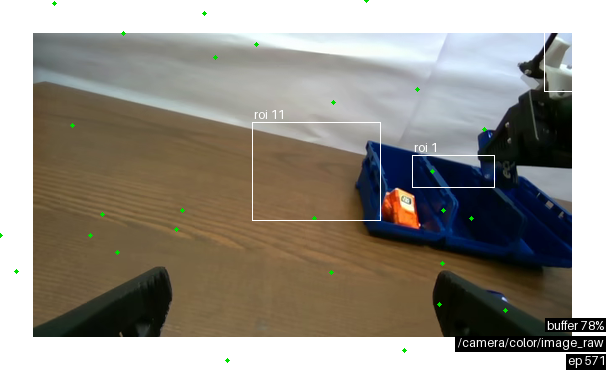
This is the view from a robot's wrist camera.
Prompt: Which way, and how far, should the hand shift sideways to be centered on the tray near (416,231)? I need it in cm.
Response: 14.7 centimetres to the right

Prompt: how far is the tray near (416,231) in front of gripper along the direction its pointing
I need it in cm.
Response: 24.1 centimetres

